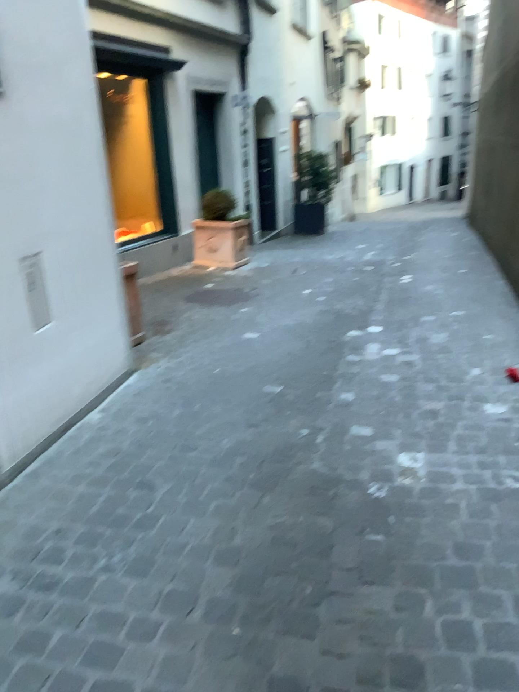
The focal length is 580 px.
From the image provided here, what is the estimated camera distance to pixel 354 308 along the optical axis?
16.1 ft

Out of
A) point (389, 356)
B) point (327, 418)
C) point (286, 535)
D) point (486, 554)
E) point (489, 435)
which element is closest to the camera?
point (486, 554)

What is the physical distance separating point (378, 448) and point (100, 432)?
1283mm

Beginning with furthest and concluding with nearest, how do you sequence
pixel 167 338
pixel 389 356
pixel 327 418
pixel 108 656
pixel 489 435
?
pixel 167 338, pixel 389 356, pixel 327 418, pixel 489 435, pixel 108 656

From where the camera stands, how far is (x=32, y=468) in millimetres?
2389

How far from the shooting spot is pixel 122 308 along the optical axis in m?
3.62

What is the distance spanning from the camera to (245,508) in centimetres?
211

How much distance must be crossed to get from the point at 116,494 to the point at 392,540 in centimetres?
102

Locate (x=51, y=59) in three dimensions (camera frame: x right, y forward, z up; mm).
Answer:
(-933, 2598, 1257)

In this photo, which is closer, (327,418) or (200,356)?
(327,418)

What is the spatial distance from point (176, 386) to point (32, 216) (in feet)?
4.09

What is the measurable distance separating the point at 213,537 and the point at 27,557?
1.97 feet

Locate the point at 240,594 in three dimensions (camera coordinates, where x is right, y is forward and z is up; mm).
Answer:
(-52, 1682, -748)

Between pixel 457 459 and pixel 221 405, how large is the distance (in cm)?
119

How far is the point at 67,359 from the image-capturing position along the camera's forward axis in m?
2.76

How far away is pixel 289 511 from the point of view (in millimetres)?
2100

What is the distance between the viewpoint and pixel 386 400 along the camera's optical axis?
3057 mm

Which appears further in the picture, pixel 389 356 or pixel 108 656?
pixel 389 356

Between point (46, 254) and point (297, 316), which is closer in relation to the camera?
point (46, 254)

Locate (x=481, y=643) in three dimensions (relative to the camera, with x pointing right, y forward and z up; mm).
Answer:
(572, 1481, -784)

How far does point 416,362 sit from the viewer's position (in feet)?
11.8

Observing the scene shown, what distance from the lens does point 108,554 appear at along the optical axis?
72.9 inches

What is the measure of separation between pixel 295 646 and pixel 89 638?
54cm
